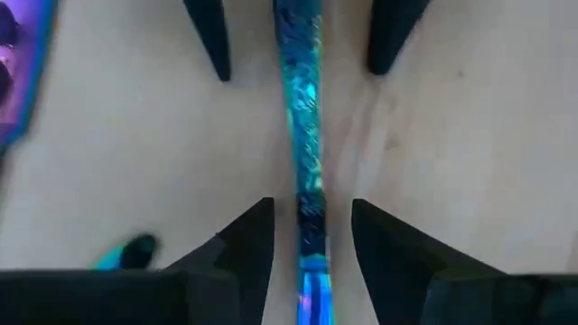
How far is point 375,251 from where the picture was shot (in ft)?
0.276

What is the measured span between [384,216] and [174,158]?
80 mm

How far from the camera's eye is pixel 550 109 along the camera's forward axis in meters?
0.130

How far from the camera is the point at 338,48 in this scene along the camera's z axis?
12.2 centimetres

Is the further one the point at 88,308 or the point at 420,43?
the point at 420,43

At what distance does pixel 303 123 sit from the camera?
0.114 m

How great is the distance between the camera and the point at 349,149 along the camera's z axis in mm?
121

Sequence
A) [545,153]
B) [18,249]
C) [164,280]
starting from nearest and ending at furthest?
[164,280] → [18,249] → [545,153]

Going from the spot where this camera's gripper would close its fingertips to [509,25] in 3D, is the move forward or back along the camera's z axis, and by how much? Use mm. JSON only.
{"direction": "forward", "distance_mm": 20}

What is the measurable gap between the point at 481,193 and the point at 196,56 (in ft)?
0.435

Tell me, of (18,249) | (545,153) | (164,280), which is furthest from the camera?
(545,153)

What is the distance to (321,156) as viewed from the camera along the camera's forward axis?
11.9cm

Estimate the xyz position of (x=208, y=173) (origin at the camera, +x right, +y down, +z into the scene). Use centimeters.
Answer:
(-3.1, 0.5, 11.5)

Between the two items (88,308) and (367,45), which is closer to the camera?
(88,308)

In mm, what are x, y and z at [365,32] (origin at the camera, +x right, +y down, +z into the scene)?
(33, -54, 123)

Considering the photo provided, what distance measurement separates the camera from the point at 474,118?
12.6cm

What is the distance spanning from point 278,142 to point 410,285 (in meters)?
0.071

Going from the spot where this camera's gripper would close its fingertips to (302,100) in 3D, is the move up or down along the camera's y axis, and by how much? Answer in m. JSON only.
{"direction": "up", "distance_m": 0.042}

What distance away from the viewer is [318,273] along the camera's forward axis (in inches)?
4.41

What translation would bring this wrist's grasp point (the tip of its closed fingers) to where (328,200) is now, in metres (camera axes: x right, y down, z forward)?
(0.006, -0.003, 0.010)

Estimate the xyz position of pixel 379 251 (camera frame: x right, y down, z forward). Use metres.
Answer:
(0.025, 0.025, 0.081)

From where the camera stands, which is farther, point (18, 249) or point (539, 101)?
point (539, 101)

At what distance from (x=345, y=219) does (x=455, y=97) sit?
71mm

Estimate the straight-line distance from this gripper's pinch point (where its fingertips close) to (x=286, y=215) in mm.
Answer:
14

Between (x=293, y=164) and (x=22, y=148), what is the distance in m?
0.102

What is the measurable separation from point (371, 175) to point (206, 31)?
8.2cm

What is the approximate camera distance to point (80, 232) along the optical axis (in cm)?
10.9
